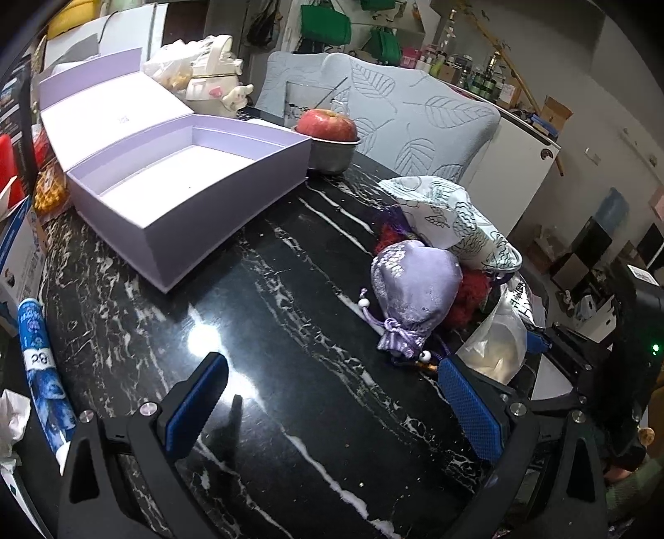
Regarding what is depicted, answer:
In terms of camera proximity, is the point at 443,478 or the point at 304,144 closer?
the point at 443,478

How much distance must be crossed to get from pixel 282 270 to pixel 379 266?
7.6 centimetres

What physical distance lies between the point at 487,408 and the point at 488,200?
5.335ft

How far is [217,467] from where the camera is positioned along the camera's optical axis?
0.317 feet

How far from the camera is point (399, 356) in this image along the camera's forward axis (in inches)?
6.10

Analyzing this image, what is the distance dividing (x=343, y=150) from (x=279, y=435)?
11.74 inches

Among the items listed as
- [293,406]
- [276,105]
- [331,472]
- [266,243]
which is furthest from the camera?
[276,105]

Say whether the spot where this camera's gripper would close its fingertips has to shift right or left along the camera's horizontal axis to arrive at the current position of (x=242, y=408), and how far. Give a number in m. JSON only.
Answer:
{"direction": "left", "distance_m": 0.049}

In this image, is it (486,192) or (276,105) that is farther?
(486,192)

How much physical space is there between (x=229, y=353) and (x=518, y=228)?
8.900 ft

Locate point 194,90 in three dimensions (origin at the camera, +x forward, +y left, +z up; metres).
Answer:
(0.283, 0.222, 0.311)

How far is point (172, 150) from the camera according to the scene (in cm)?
29.3

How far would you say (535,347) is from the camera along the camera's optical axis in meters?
0.154

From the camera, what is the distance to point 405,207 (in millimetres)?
169

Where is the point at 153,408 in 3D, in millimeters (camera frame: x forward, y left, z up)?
(63, 60, -43)

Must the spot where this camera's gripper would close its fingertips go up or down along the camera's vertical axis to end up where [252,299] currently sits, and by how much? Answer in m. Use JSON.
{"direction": "up", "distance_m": 0.022}

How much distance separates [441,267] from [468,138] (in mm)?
414

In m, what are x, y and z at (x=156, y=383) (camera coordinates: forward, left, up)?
(0.117, 0.104, -0.061)

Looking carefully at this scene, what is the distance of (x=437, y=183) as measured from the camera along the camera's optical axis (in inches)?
5.82

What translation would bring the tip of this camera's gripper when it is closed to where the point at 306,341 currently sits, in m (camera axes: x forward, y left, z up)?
(0.030, 0.015, -0.005)

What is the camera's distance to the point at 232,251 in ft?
0.651

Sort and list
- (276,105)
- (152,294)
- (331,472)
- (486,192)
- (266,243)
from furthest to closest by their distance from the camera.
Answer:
1. (486,192)
2. (276,105)
3. (266,243)
4. (152,294)
5. (331,472)

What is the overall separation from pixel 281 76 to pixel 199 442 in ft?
3.575

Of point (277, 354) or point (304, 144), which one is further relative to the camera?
point (304, 144)

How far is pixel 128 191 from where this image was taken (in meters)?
0.220

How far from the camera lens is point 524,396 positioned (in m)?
0.156

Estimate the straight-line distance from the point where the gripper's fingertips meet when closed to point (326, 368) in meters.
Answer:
0.028
